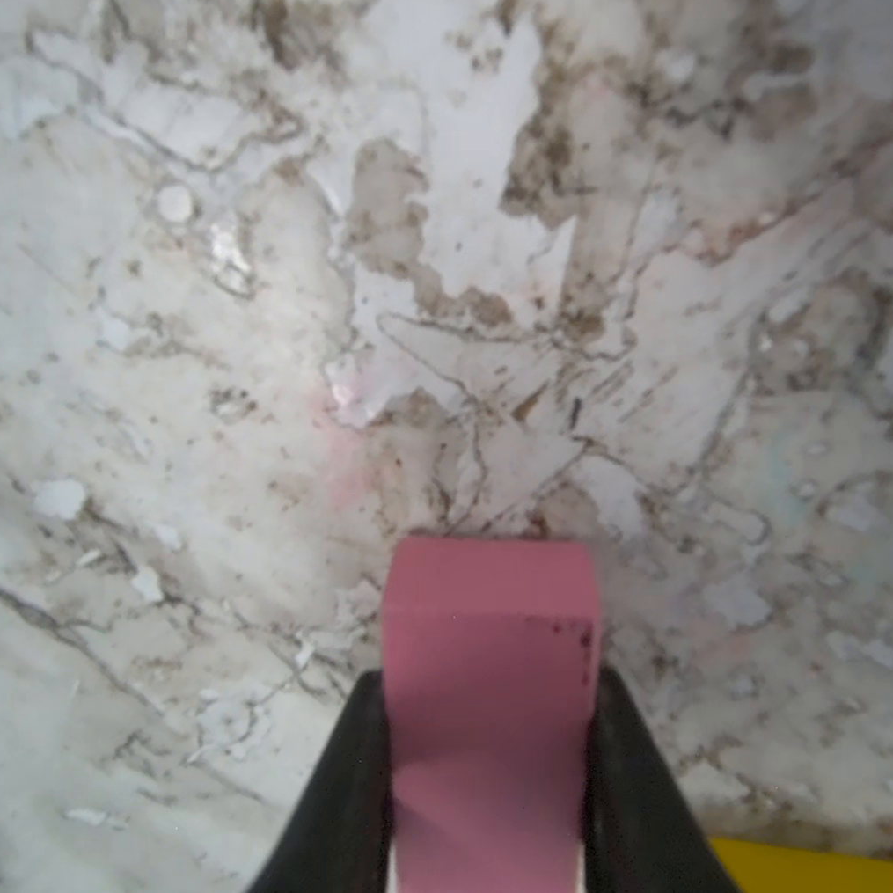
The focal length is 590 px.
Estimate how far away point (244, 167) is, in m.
0.076
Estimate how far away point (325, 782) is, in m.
0.072
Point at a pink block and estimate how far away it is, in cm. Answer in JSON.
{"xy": [488, 612], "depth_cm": 7.6}
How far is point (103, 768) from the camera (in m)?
0.111
